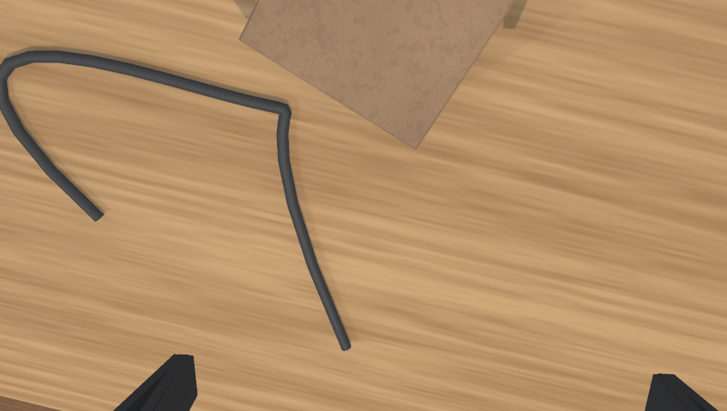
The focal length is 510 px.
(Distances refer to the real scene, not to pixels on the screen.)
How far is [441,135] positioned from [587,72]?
7.4cm

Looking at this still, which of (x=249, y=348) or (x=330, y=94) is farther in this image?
(x=249, y=348)

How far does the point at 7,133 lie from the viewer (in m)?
0.280

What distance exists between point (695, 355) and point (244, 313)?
26.1cm

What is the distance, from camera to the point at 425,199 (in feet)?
0.885

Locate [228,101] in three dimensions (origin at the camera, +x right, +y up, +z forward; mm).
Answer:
(-68, 53, 256)

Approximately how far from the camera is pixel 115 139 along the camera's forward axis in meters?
0.275

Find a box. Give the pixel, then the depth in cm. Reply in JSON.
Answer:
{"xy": [379, 52], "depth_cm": 18.0}

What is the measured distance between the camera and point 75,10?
9.97 inches

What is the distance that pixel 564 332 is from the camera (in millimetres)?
289

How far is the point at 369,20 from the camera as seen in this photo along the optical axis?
177 millimetres

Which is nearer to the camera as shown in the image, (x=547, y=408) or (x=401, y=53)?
(x=401, y=53)

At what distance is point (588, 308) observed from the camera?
28.3 cm

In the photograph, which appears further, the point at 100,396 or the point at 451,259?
the point at 100,396

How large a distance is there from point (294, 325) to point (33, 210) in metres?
0.167

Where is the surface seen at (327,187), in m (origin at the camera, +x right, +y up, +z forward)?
(-0.020, 0.009, 0.273)

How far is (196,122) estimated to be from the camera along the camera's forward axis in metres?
0.267
